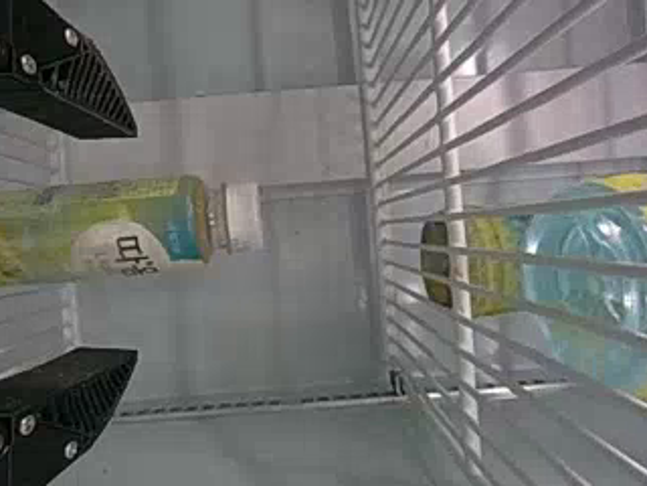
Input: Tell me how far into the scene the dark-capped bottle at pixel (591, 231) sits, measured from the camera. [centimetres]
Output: It's about 14.0 centimetres away.
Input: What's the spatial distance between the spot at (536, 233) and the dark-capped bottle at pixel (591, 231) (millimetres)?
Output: About 22 millimetres apart.
